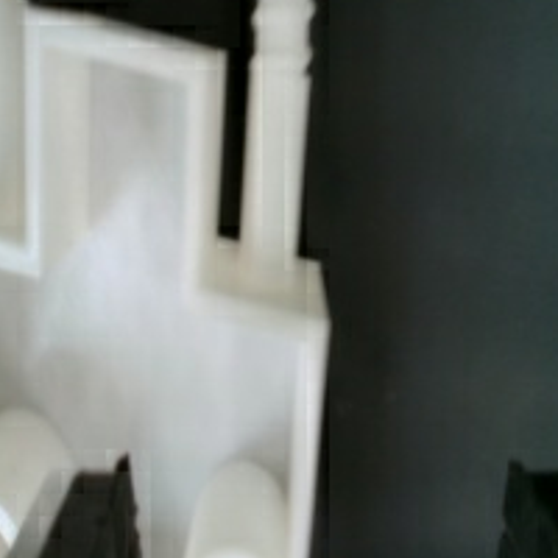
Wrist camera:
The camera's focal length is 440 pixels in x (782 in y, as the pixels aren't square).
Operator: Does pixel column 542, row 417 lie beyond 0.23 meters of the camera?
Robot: No.
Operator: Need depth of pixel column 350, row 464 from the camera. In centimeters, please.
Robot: 14.4
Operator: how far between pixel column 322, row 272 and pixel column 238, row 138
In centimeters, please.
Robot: 3.4
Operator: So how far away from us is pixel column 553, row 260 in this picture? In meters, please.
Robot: 0.132
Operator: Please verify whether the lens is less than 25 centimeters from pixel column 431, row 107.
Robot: Yes.
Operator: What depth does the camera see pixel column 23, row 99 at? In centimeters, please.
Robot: 12.3
